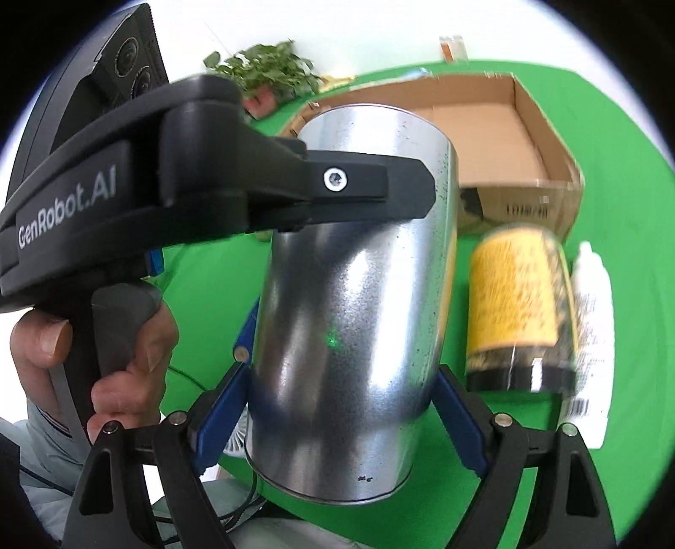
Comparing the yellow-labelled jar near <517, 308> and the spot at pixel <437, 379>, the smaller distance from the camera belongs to the spot at pixel <437, 379>.
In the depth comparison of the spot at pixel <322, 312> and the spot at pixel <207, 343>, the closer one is the spot at pixel <322, 312>.
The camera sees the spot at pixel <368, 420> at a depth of 8.2cm.
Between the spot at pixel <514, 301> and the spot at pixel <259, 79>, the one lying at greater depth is the spot at pixel <259, 79>.
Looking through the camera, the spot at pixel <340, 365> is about 8.2cm away.
